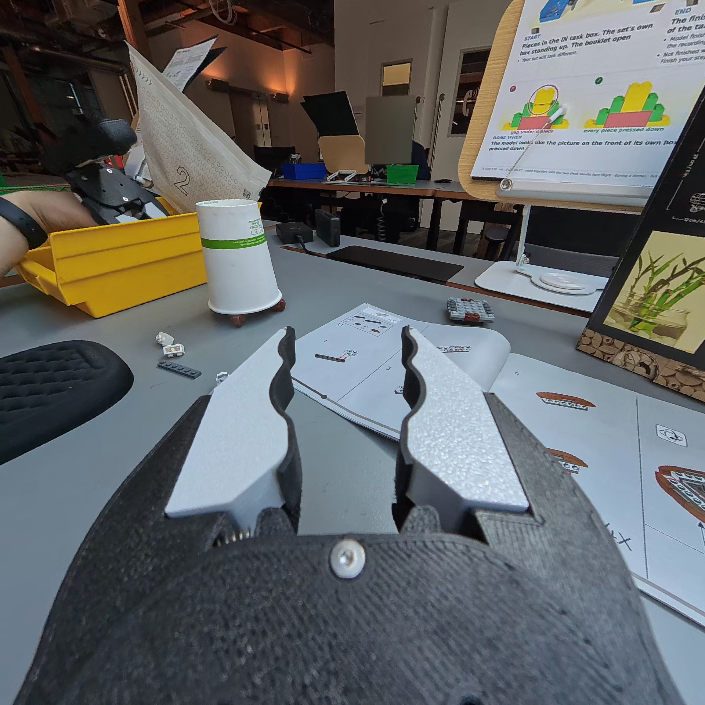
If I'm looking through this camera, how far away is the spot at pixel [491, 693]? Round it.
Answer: Roughly 0.04 m.
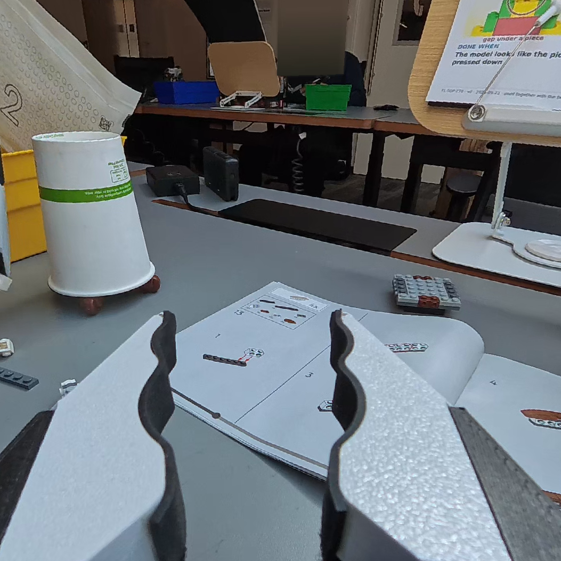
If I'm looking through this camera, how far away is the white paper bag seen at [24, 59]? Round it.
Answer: Roughly 0.48 m.
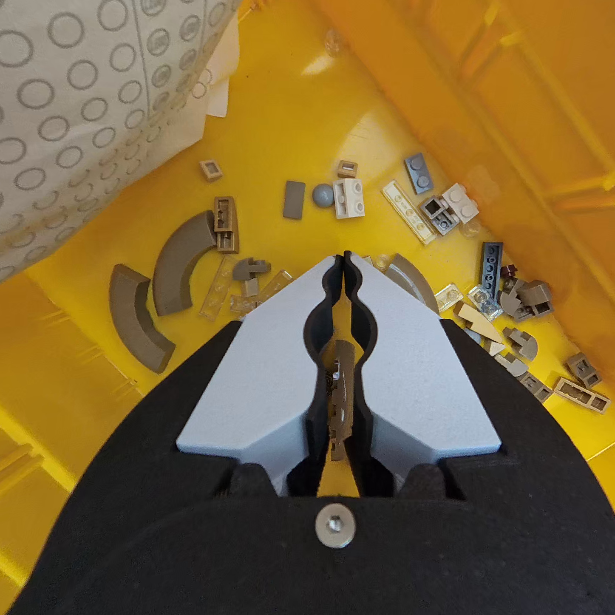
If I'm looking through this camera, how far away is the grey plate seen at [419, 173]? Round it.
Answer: Roughly 0.14 m.
